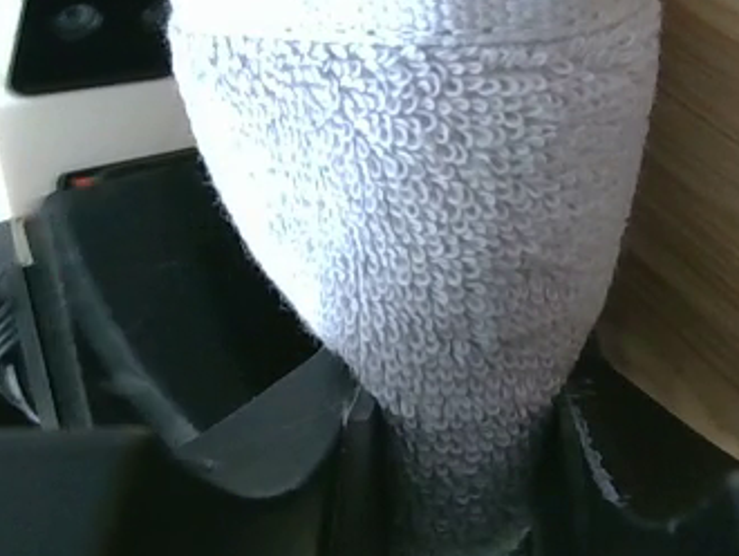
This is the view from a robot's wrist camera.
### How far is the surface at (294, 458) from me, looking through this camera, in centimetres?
The depth is 8.1 centimetres.

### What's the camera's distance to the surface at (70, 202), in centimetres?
Roughly 17.3 centimetres from the viewpoint.

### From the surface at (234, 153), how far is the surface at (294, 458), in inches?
Close to 1.4 inches.

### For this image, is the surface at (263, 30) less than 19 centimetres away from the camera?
Yes.

